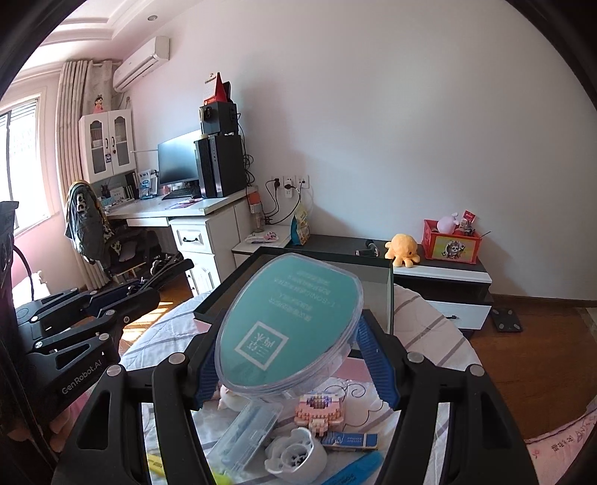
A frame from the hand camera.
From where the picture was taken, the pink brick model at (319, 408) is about 20 cm away.
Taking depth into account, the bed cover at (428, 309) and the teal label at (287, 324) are 37 cm apart.
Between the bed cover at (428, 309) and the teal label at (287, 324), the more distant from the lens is the bed cover.
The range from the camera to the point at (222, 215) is 122 cm.
